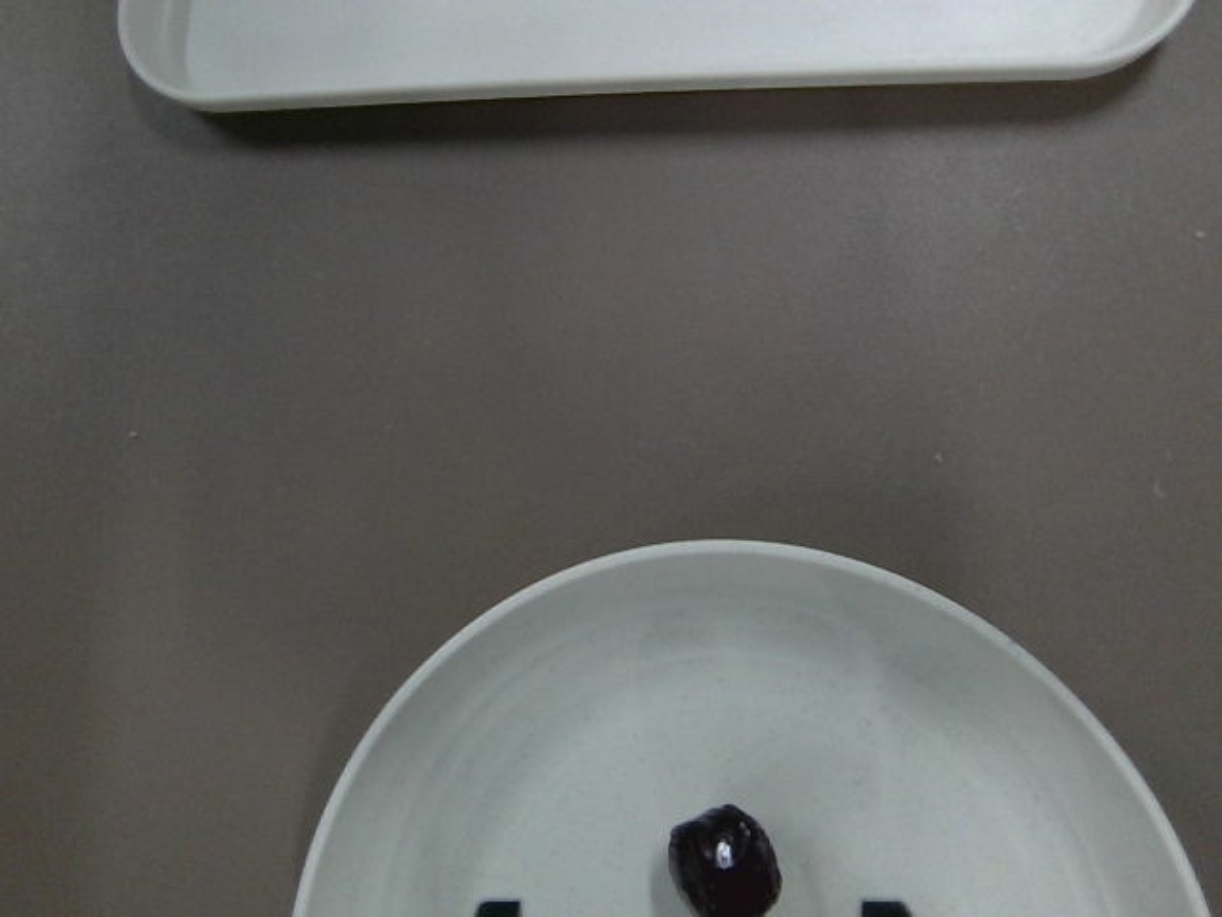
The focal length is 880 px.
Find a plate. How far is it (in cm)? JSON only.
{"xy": [575, 725], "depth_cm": 22.0}
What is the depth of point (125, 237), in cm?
26.8
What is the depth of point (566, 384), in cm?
24.3
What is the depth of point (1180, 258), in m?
0.227
